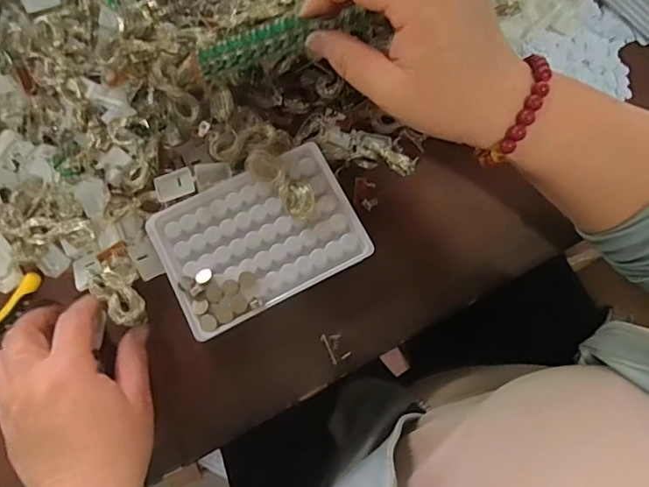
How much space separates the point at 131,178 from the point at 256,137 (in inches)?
3.79

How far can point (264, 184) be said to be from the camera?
35.4 cm

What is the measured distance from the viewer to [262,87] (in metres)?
0.36

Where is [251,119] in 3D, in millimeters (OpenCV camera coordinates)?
(-53, -91, 363)

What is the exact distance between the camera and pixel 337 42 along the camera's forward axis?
0.26 meters

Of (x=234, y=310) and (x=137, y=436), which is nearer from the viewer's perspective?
(x=137, y=436)

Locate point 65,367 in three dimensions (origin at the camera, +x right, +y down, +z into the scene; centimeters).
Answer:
(-14.8, 7.1, 28.3)

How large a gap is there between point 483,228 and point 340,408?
0.18 metres

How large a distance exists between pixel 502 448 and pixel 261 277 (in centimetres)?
18.2

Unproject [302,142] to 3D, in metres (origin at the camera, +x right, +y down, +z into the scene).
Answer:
(-0.016, -0.076, 0.372)

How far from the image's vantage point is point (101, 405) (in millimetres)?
275

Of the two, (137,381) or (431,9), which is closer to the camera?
(431,9)

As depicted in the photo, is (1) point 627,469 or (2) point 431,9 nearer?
(1) point 627,469

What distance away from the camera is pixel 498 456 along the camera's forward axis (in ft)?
0.73

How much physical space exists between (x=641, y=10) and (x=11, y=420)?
53.1 cm

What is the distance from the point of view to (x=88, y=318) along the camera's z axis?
30.8 cm

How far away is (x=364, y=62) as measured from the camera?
251 mm

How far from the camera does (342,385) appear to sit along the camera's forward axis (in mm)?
412

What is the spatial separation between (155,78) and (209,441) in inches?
10.20

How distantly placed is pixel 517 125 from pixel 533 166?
0.03m

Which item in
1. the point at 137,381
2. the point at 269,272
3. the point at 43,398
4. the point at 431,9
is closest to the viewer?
the point at 431,9

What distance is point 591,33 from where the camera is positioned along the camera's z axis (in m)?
0.41

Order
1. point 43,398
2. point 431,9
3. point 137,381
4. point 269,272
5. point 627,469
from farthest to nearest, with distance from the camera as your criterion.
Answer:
point 269,272, point 137,381, point 43,398, point 431,9, point 627,469
